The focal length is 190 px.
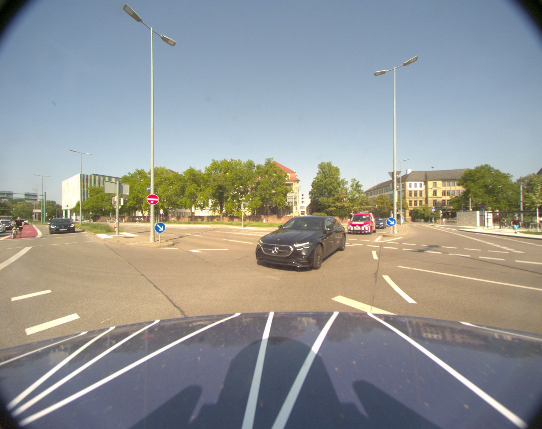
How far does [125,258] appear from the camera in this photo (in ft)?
25.6

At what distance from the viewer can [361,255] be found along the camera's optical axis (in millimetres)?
7597

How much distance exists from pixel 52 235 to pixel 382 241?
28662 mm

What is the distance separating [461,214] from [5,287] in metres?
54.5

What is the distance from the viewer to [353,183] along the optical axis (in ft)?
215

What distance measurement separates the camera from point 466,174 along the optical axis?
235ft

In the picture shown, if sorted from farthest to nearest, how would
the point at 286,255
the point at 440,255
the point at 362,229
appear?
1. the point at 362,229
2. the point at 440,255
3. the point at 286,255

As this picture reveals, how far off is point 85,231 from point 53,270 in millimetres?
20165

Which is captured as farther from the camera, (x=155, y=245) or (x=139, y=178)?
(x=139, y=178)

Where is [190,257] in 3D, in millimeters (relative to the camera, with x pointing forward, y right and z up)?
(7760, -3326, -1643)

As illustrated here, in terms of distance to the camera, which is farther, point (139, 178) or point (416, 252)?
point (139, 178)

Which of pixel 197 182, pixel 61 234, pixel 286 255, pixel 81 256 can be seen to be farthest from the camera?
pixel 197 182

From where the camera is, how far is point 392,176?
14.0 m

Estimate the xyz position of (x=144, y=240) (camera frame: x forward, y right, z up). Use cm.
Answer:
(1253, -839, -156)

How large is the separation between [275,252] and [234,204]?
2058 inches

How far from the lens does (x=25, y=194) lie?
4233 cm

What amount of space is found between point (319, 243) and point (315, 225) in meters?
3.22

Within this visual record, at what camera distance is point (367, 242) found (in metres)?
10.6

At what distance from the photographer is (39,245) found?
12.0 m

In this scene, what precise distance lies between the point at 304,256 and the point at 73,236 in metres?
21.9

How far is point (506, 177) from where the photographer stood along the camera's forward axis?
63404 mm

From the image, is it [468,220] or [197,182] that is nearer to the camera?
[468,220]

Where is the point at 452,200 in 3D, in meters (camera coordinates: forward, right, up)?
(73.40, 69.61, 6.07)
